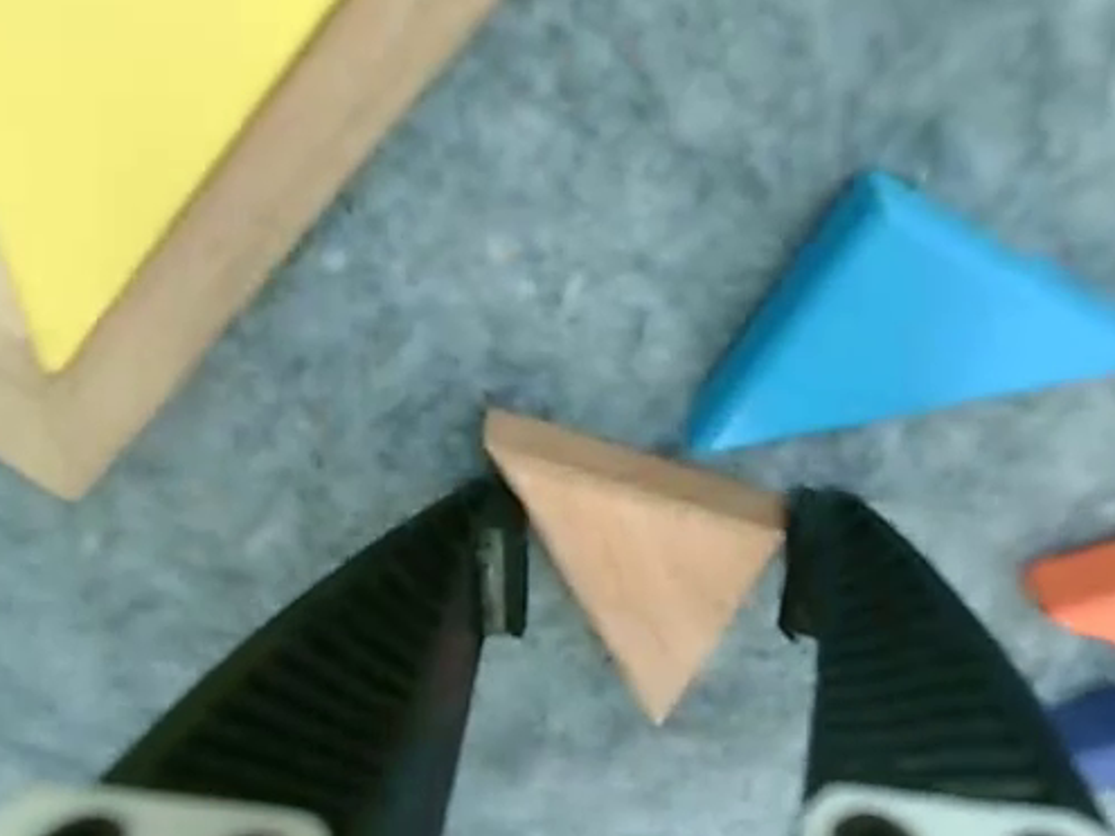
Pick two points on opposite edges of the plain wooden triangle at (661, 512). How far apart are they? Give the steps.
Physical size ≈ 2.1 cm
Opposite edges: (562, 574), (721, 476)
Size in pixels = sqrt((721 - 562)^2 + (574 - 476)^2) = 187 px
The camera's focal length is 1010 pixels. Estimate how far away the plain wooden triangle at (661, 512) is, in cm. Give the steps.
Distance = focal length * physical size / size in pixels = 1010 * 2.1 / 187 = 11.3 cm
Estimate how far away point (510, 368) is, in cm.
11.0
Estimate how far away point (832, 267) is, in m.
0.09
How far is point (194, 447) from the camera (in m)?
0.12
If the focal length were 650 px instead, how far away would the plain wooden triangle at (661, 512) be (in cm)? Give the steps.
Distance = focal length * physical size / size in pixels = 650 * 2.1 / 187 = 7.3 cm
